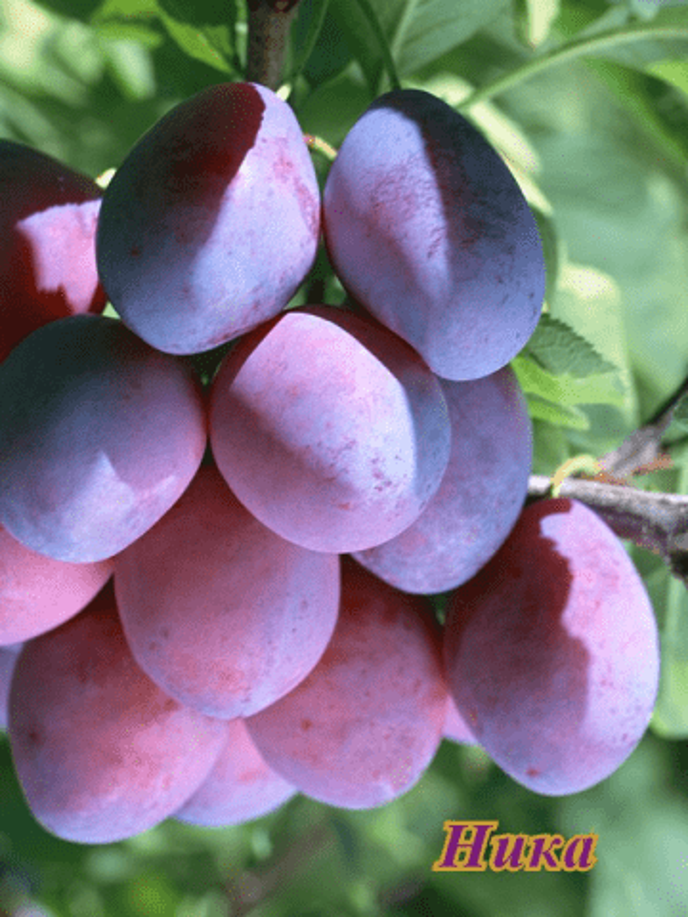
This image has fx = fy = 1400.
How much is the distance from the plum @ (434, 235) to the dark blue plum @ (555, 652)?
7.9 centimeters

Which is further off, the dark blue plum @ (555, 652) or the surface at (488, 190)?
The dark blue plum @ (555, 652)

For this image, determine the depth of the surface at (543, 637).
24.3 centimeters

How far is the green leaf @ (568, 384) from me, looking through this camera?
26.5 centimeters

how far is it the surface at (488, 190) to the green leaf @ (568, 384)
6.6 centimeters

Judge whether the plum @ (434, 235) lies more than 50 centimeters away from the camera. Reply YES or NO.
NO

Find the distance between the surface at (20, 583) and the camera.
23.4 centimeters

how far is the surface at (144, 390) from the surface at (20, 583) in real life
4.4 centimeters

